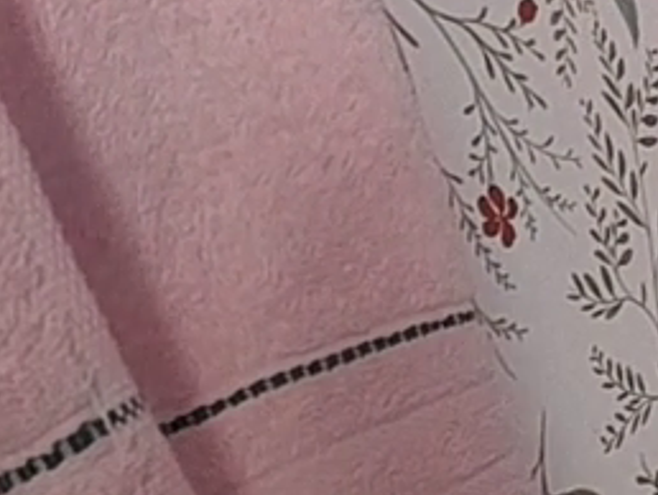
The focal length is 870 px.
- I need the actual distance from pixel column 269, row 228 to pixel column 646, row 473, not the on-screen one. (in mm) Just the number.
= 135
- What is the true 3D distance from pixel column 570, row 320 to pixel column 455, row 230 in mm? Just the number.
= 45
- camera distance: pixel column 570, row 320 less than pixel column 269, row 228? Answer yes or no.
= no
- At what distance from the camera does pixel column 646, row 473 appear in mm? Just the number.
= 231
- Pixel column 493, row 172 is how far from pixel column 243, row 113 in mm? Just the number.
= 71
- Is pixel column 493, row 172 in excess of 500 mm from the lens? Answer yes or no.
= no
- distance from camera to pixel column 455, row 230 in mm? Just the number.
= 204
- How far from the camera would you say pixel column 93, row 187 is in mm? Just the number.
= 158
